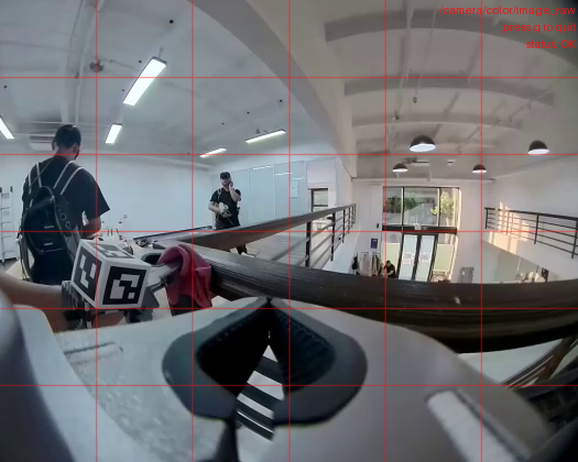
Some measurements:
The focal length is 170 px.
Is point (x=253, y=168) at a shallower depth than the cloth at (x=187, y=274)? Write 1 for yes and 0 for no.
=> 0
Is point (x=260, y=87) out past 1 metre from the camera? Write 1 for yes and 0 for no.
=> 1
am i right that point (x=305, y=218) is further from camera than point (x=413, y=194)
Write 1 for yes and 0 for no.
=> 0
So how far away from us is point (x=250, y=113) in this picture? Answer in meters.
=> 3.87
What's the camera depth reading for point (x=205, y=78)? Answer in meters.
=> 2.29
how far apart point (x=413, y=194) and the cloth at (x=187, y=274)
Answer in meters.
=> 8.27
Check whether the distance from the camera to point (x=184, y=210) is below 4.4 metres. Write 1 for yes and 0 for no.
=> 0
